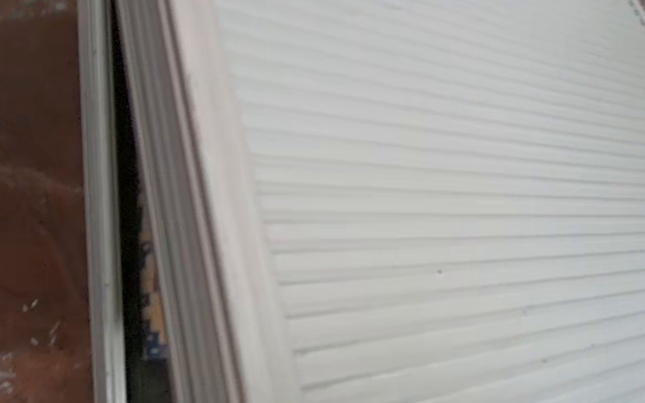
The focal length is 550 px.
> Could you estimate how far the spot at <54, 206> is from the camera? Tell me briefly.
Roughly 7.1 inches.
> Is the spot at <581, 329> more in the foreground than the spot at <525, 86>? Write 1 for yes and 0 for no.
1
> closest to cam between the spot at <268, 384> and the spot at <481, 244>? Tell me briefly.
The spot at <268, 384>, I think.
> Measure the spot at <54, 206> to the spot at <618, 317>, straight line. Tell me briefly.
Estimated: 6.4 inches.
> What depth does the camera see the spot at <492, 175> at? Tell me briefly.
I'd say 4.8 inches.
